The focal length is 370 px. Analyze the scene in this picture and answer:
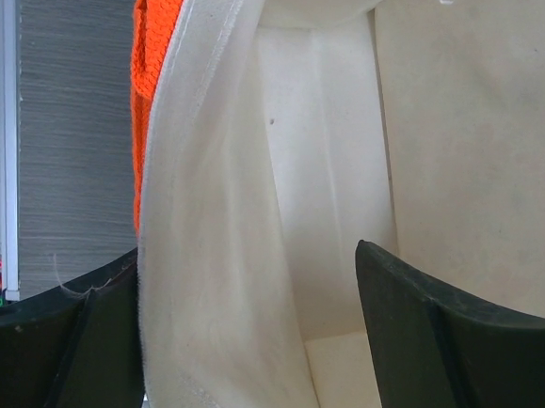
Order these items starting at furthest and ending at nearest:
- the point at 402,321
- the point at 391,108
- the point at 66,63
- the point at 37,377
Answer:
the point at 391,108, the point at 66,63, the point at 402,321, the point at 37,377

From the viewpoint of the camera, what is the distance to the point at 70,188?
1.079 ft

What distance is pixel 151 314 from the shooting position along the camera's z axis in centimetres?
10.7

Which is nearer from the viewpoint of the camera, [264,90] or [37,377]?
[37,377]

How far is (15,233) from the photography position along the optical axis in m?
0.329

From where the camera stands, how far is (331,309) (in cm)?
37.2

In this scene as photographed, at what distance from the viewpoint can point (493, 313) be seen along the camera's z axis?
0.077 meters

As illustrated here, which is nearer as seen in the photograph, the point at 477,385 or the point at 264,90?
the point at 477,385

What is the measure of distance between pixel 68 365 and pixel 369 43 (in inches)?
13.78

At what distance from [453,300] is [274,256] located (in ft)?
0.860

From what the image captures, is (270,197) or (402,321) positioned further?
(270,197)

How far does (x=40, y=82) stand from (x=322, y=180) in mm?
266

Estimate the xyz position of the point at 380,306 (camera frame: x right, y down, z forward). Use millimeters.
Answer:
(34, 33, 117)

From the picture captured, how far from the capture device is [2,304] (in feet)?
1.102

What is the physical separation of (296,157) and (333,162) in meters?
0.037

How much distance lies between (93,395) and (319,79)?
1.032 ft

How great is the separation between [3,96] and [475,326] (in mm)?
386

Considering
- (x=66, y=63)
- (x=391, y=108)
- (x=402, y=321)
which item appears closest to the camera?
(x=402, y=321)

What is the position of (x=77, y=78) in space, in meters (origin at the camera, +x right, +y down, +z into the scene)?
(-0.170, -0.109, 0.316)

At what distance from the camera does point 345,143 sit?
1.153 ft

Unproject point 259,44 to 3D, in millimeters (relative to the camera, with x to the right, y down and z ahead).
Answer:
(-12, -143, 329)

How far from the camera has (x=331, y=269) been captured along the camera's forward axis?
1.204 ft

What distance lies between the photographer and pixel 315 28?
1.092ft
